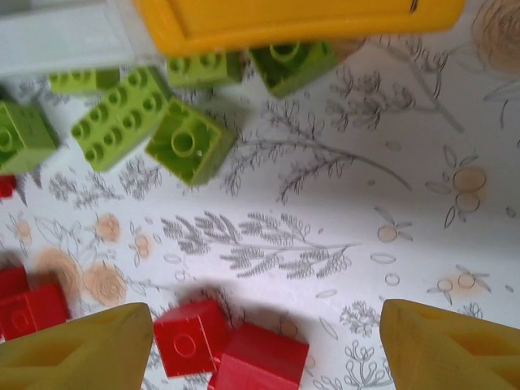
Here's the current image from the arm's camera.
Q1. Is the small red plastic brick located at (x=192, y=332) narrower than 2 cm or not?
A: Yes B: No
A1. B

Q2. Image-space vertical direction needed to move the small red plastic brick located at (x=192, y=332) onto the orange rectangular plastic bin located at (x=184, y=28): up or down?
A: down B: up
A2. B

